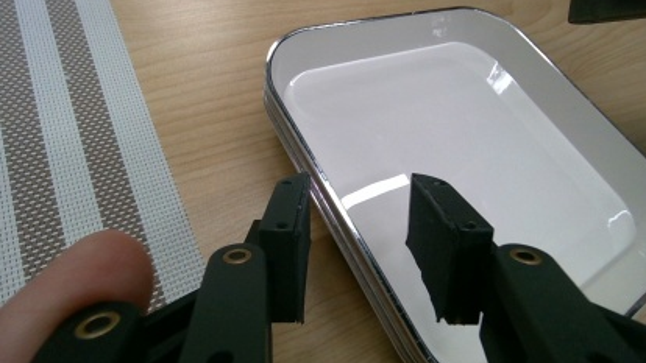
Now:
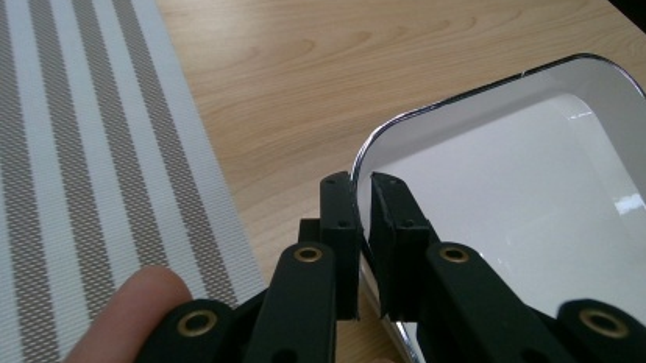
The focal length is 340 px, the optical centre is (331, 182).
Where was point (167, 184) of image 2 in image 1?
[50, 34]
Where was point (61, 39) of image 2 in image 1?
out of view
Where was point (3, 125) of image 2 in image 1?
out of view
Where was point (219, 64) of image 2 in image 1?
out of view
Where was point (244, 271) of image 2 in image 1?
[133, 122]
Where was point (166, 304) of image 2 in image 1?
on the gripper
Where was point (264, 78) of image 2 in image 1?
out of view
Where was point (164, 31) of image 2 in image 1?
out of view
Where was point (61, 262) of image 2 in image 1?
out of view
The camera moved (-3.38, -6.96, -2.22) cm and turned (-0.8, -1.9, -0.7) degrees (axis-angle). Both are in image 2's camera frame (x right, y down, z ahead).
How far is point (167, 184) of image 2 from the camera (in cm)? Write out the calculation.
Match in image 1: (50, 34)
Lens distortion: small
With the camera's turn undone = (50, 34) rotated by (0.8, 1.9, 0.7) degrees = (69, 29)
Disparity in y = 29 − 184 = -155 px
Pixels from centre = 29 − 182 = -153 px
Depth = (focal length × move down − pixels from centre × move ahead) ÷ disparity = (340 × (-6.96) − (-153) × (-2.22)) ÷ (-155) = (-2366.4 − 339.66) ÷ (-155) = -2706.06 ÷ (-155) = 17.5 cm
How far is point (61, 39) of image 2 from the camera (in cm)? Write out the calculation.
Match in image 1: out of view, so can't triangulate
Estimated depth ≈ 19.9 cm
